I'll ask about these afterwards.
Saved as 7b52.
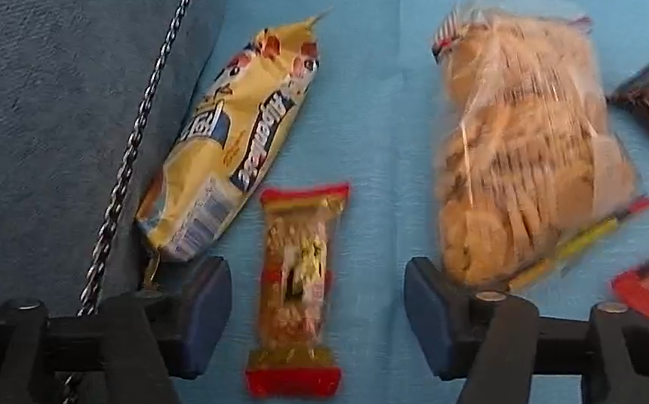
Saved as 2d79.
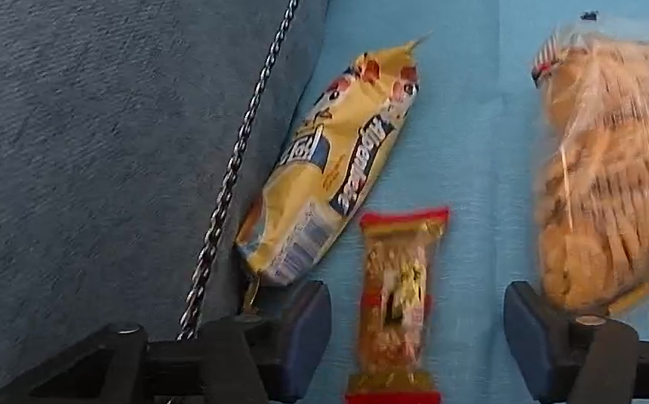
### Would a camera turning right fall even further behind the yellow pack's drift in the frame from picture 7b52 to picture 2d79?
no

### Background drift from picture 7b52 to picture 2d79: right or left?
right

